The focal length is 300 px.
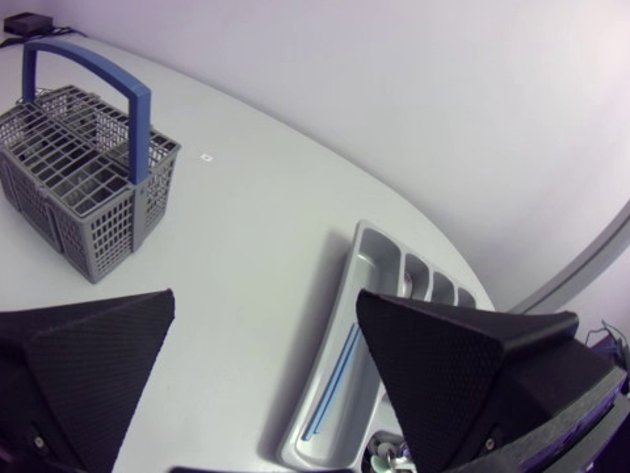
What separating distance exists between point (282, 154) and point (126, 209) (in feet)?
1.290

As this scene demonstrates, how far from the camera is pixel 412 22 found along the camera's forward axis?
1.574 feet

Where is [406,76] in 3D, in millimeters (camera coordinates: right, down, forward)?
(210, -338, 562)

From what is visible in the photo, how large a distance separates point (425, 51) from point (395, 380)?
64.7 centimetres

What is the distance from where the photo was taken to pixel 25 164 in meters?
0.174

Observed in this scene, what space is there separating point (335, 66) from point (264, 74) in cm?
17.1

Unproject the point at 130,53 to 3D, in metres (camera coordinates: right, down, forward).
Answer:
(-0.507, -0.526, 0.611)

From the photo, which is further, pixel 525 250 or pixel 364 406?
pixel 525 250

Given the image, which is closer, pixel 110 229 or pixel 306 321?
pixel 110 229

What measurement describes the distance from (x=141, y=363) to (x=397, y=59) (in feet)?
2.190

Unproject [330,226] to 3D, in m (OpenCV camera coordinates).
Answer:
(0.026, -0.017, 0.514)

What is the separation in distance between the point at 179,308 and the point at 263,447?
0.180 metres

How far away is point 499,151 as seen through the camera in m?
0.603

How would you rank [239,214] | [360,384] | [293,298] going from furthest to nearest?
[239,214], [293,298], [360,384]

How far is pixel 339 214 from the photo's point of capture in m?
0.549

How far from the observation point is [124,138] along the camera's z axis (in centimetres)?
26.6

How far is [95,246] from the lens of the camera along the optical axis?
0.740ft

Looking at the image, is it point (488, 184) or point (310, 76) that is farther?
point (488, 184)

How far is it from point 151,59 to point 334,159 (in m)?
0.585

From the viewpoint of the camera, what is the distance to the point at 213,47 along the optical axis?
59.7 centimetres

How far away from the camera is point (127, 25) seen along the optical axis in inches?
22.29

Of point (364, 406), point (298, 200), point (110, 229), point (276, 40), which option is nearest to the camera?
point (110, 229)

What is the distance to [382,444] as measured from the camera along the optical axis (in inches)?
11.39
